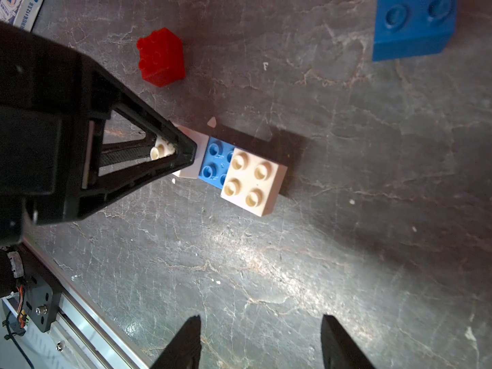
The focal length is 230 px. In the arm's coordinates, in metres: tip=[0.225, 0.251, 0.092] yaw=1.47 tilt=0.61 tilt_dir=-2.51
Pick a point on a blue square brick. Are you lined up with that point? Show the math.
Blue square brick: pixel (415, 24)
Where the gripper would land if it went straight down: (306, 273)
Gap right in the picture: about 0.058 m
Gap up in the picture: about 0.125 m
Picture right, in the arm's axes = (cos(yaw), sin(yaw)) = (cos(1.47), sin(1.47)) = (0.101, 0.995)
Picture up, in the arm's axes = (-sin(yaw), cos(yaw)) = (-0.995, 0.101)
Move = gap right * picture right + gap up * picture up = 0.058 * (0.101, 0.995) + 0.125 * (-0.995, 0.101) = (-0.119, 0.070) m
New position = tip + move = (0.225, 0.251) + (-0.119, 0.070) = (0.106, 0.321) m
Length of the move = sqrt((-0.119)^2 + 0.070^2) = 0.138 m
Lined up (within 0.02 m)? 0.138 >= 0.02, so no
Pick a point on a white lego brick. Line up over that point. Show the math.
White lego brick: pixel (253, 181)
Where the gripper would land if it went straight down: (306, 273)
Gap right in the picture: about -0.024 m
Gap up in the picture: about 0.060 m
Picture right, in the arm's axes = (cos(yaw), sin(yaw)) = (cos(1.47), sin(1.47)) = (0.101, 0.995)
Picture up, in the arm's axes = (-sin(yaw), cos(yaw)) = (-0.995, 0.101)
Move = gap right * picture right + gap up * picture up = -0.024 * (0.101, 0.995) + 0.060 * (-0.995, 0.101) = (-0.062, -0.018) m
New position = tip + move = (0.225, 0.251) + (-0.062, -0.018) = (0.163, 0.233) m
Length of the move = sqrt((-0.062)^2 + (-0.018)^2) = 0.065 m
Lined up already (within 0.02 m)? 0.065 >= 0.02, so no
